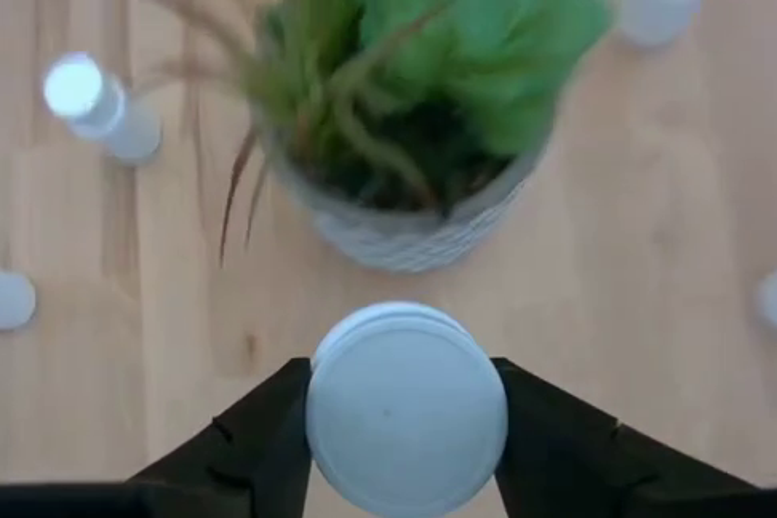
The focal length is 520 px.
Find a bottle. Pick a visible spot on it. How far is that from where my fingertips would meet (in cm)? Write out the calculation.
Where the fingertips would meet: pixel (395, 380), depth ≈ 10.9 cm
Bottle: pixel (88, 101), depth ≈ 29.2 cm
Ahead = object depth − fingertip depth = 29.2 − 10.9 = 18.3 cm
Right of the fingertips ≈ -15.6 cm
Down from the fingertips ≈ -12.6 cm
Total distance = √(ahead² + right² + down²) = √(18.3² + (-15.6)² + (-12.6)²) = 27.1 cm
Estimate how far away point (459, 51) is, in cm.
18.2
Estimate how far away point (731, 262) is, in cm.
31.4
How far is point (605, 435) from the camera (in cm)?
7.0
